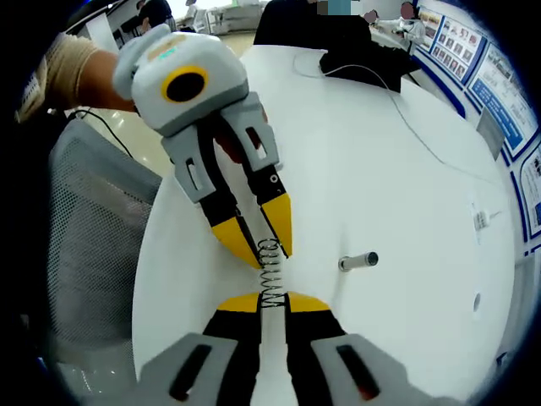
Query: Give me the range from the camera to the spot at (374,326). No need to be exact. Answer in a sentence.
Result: It's 0.15 m away.
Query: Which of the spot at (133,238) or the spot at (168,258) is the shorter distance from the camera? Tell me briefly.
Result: The spot at (168,258), I think.
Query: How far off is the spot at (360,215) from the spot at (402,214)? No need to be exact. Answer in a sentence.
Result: That's roughly 0.07 m.
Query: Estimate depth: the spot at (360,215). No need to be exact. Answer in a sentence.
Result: That's 0.19 m.
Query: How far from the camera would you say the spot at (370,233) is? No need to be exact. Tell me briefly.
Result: Close to 0.19 m.
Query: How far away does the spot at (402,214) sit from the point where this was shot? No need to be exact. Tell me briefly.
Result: About 0.19 m.
